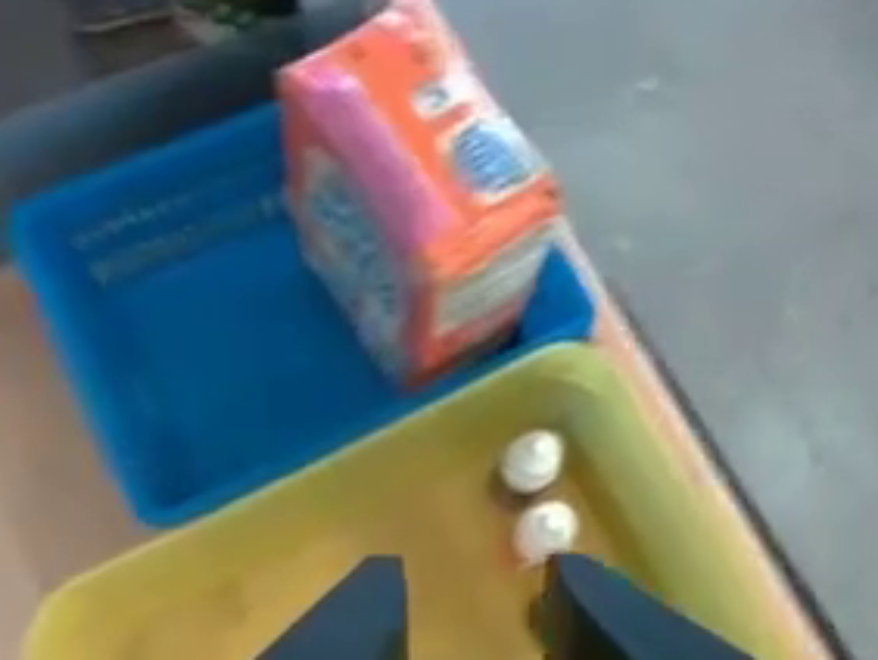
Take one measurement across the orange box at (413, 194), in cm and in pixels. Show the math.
Real size ≈ 9.7 cm
Edge pixels: (315, 54), (510, 331)
Size in the image = √((510 − 315)² + (331 − 54)²) = 339 px
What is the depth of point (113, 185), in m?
0.314
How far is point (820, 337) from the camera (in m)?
1.290
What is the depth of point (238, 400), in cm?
35.4
